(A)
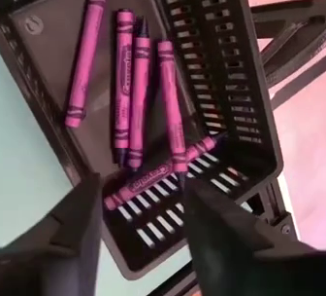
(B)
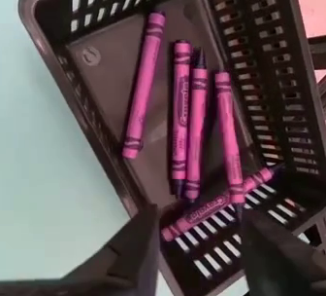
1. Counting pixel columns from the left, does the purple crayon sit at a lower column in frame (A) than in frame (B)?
yes
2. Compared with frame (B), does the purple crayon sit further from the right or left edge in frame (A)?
right
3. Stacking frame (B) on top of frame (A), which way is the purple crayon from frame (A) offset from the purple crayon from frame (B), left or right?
left
